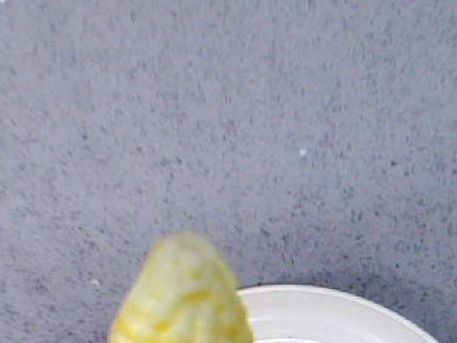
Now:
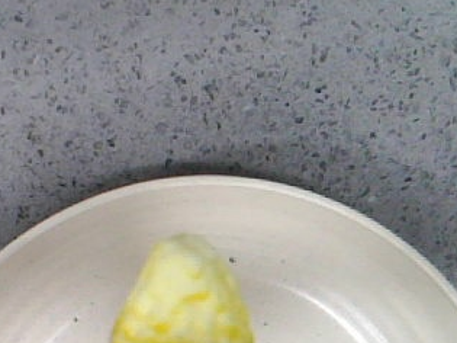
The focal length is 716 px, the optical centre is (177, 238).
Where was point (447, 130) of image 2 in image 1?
[449, 262]
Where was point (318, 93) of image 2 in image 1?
[358, 240]
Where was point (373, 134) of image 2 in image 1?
[397, 265]
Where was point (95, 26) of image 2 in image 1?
[211, 203]
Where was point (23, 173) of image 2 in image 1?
hidden
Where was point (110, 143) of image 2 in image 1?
hidden
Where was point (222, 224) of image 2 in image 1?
[295, 318]
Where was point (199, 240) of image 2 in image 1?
moved
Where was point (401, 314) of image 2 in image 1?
out of view
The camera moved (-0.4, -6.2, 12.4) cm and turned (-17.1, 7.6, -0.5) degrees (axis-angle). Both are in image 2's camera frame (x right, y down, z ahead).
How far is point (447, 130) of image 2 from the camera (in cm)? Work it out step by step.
In image 1: (449, 262)
Lens distortion: small
With the camera's turn undone = (449, 262) rotated by (17.1, -7.6, 0.5) degrees = (352, 49)
Parallax in x = 352 − 447 = -95 px
Pixels from centre = 352 − 177 = 175 px
Depth = (focal length × move right − pixels from centre × move ahead) ÷ parallax = (716 × (-0.4) − 175 × 12.4) ÷ (-95) = (-286.4 − 2170) ÷ (-95) = -2456.4 ÷ (-95) = 25.9 cm
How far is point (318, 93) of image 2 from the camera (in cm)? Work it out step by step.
In image 1: (358, 240)
Lens distortion: small
With the camera's turn undone = (358, 240) rotated by (17.1, -7.6, 0.5) degrees = (266, 24)
Parallax in y = 24 − 93 = -69 px
Pixels from centre = 24 − 238 = -214 px
Depth = (focal length × move down − pixels from centre × move ahead) ÷ parallax = (716 × (-6.2) − (-214) × 12.4) ÷ (-69) = (-4439.2 − (-2653.6)) ÷ (-69) = -1785.6 ÷ (-69) = 25.9 cm
